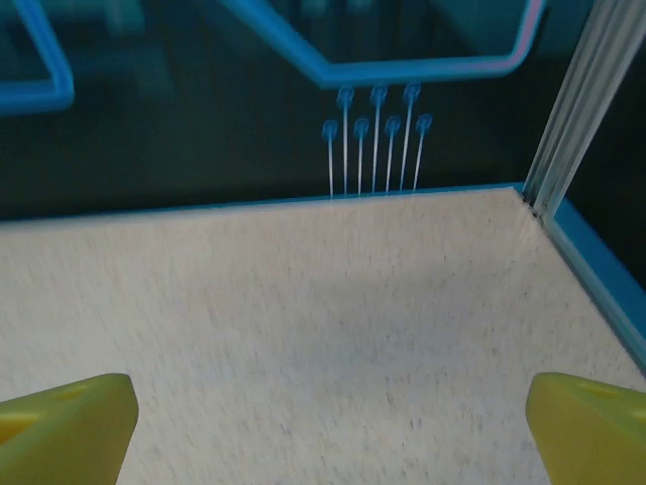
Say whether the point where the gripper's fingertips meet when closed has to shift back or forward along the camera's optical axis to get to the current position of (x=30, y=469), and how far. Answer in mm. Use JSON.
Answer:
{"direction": "back", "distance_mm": 30}

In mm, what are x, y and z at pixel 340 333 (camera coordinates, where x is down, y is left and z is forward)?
(80, -15, 364)

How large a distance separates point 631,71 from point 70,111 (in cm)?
57.7

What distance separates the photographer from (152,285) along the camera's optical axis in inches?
16.25

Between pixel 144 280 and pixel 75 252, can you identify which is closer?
pixel 144 280

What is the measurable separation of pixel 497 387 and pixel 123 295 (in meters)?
0.364

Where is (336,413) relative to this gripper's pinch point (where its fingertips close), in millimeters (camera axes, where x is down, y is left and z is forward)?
(98, -8, 219)

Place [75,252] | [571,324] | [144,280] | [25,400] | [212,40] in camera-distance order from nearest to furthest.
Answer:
[25,400], [571,324], [212,40], [144,280], [75,252]

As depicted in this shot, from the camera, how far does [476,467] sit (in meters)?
0.281

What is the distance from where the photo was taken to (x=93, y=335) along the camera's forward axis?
0.371m

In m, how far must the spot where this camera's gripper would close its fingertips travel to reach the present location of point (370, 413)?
0.241

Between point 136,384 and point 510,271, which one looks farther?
point 510,271

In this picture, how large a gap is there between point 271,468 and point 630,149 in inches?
17.69

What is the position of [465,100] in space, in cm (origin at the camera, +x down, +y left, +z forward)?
(-16.6, -16.1, 44.8)

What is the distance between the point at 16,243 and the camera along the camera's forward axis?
1.536 feet

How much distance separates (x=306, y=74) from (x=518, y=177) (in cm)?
31.4

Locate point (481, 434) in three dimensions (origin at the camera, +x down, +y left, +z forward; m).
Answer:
(0.142, -0.119, 0.296)

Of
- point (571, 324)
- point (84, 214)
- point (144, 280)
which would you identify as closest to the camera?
point (571, 324)

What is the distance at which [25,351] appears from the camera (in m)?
0.362

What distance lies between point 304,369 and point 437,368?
0.114 m

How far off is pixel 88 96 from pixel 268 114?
18.9cm

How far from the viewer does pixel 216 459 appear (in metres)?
0.291

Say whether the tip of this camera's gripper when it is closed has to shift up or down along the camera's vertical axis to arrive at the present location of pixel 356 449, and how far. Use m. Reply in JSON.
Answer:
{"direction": "down", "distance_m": 0.116}

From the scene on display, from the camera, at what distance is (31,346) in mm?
366

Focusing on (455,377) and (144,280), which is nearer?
(455,377)

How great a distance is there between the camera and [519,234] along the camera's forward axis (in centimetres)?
44.7

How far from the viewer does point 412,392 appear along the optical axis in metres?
0.321
